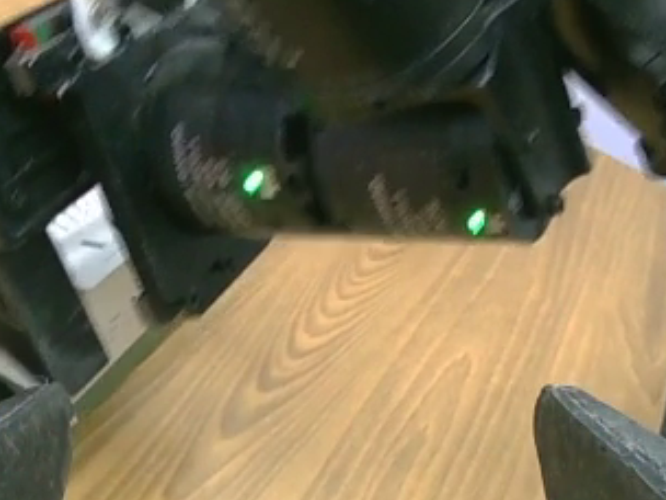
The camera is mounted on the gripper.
Estimate depth: pixel x=529, y=492.
I'd estimate 40 centimeters.
What is the true 3D distance from pixel x=535, y=283 to pixel x=529, y=492?
About 18 centimeters.
Check if pixel x=239, y=226 is closer to camera than pixel x=535, y=283. Return a boolean.
True
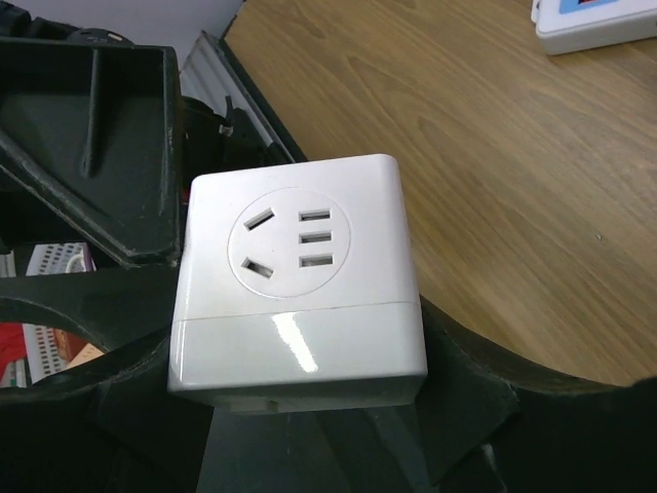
Estimate depth: pixel x=437, y=211.
I'd estimate 33 centimeters.
What is the true 3D distance from pixel x=296, y=229 to pixel x=437, y=211?
About 25 centimeters.
Check if pixel x=215, y=34 is closer to camera than pixel x=127, y=288. Return a boolean.
False
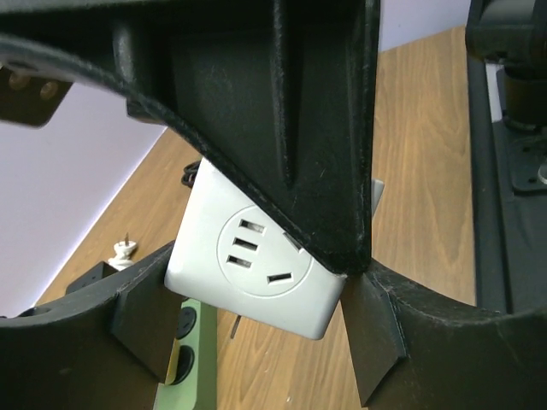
Estimate depth: pixel x=520, y=67.
I'd estimate 27 centimeters.
What is the true 3D distance from pixel x=312, y=289 to pixel x=484, y=130?
About 35 centimeters.
Check if pixel x=484, y=130 is closer to camera than pixel x=486, y=290. Return a boolean.
False
